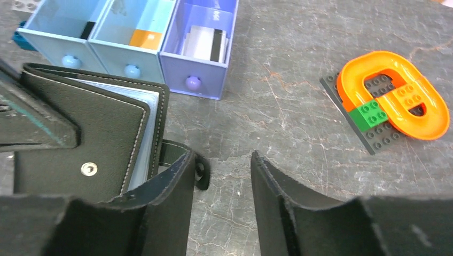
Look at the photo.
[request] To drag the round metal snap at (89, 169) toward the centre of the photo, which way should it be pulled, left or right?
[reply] right
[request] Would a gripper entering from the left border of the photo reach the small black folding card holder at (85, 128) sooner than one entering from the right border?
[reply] yes
